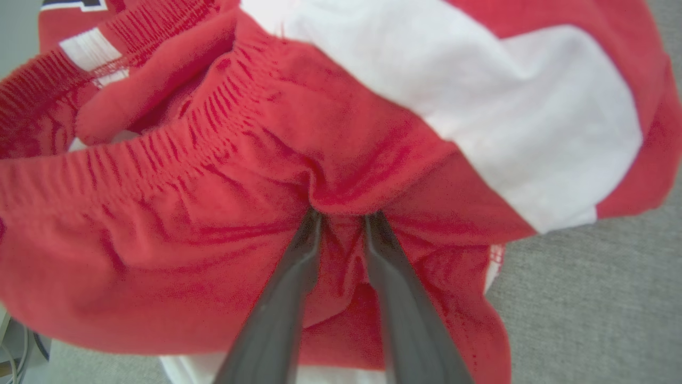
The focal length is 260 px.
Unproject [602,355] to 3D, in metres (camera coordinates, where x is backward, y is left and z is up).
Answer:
(-0.080, -0.087, -0.057)

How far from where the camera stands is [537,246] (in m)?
0.09

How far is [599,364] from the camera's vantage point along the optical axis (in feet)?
0.26

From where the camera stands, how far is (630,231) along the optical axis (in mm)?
85

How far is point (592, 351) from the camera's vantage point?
3.19 inches

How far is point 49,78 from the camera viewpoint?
0.341 feet

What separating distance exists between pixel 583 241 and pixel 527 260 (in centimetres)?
2.0

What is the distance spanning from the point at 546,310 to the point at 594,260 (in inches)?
0.94

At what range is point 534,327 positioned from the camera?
0.281ft

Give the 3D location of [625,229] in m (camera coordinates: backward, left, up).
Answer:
(-0.085, -0.099, -0.016)

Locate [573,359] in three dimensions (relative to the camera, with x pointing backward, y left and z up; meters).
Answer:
(-0.082, -0.078, -0.058)

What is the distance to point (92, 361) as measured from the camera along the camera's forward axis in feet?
0.44

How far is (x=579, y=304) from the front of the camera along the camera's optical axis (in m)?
0.08

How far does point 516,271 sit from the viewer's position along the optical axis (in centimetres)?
9.0
